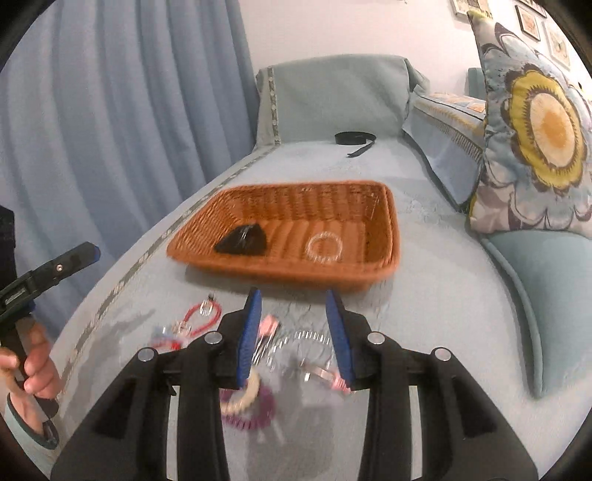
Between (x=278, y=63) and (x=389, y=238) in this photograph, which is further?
(x=278, y=63)

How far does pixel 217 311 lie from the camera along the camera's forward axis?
10.24 inches

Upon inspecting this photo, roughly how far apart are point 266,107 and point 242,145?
23.7cm

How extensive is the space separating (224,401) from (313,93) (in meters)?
1.179

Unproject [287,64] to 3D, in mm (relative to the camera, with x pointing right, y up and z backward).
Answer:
(-35, 905, -922)

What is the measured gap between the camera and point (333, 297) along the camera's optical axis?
0.367 ft

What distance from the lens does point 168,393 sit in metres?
0.055

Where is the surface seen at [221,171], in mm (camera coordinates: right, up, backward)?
(-317, 302, -930)

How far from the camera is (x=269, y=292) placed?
0.273 m

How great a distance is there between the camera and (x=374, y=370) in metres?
0.064

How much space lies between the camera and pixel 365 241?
30.4cm

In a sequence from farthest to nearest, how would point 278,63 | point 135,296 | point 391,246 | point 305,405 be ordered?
1. point 278,63
2. point 135,296
3. point 391,246
4. point 305,405

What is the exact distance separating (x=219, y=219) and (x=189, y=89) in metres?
0.682

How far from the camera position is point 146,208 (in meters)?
0.627

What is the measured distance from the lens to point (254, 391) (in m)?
0.169

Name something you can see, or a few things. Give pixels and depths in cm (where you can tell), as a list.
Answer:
- blue curtain [111,130]
- cream bead bracelet [246,394]
- silver chain [311,336]
- orange wicker basket [385,237]: 23.3 cm
- red bracelet [202,316]
- black strap [355,140]: 89.0 cm

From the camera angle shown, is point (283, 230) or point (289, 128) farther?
point (289, 128)

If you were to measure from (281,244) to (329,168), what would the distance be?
0.378 m
